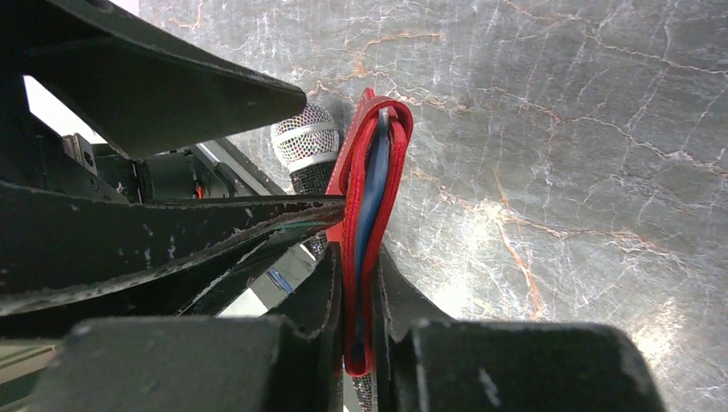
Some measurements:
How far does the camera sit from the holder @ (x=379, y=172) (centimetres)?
~11.3 cm
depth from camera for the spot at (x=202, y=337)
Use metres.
~0.033 m
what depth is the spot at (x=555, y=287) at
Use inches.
~7.6 in
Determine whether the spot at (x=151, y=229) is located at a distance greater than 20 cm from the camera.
no
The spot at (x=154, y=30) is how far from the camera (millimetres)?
~118 mm
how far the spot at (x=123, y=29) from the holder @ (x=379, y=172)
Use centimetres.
~8.6 cm
